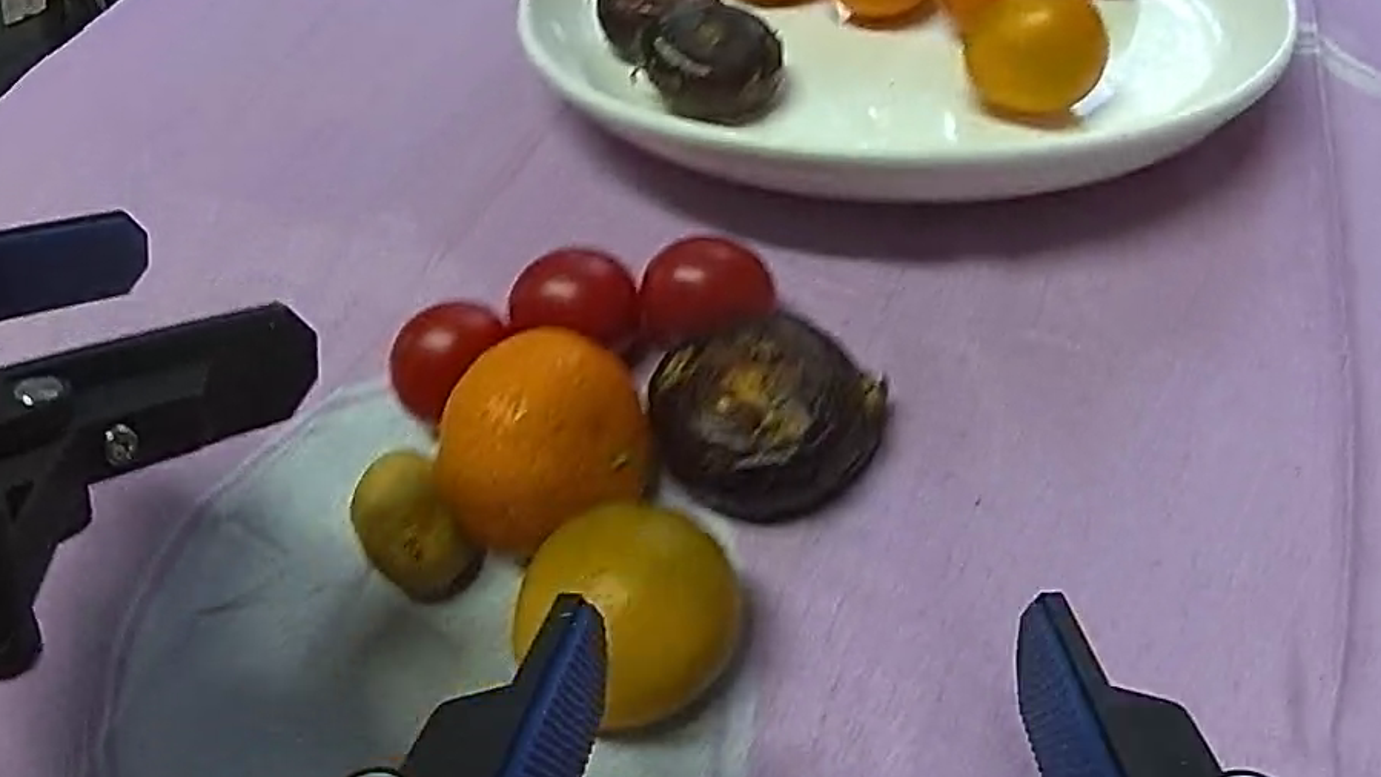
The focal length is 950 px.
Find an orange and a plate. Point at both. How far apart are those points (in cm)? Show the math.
Orange: at (541, 441), depth: about 16.4 cm
Plate: at (873, 115), depth: about 26.9 cm
Gap in the image plane: about 10.9 cm
Depth gap = 26.9 - 16.4 = 10.5 cm
Straight-line distance = sqrt(gap in the image plane^2 + depth gap^2) = sqrt(10.9^2 + 10.5^2) = 15.1 cm
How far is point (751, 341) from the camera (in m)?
0.190
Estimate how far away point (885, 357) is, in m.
0.216
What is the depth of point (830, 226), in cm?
24.7
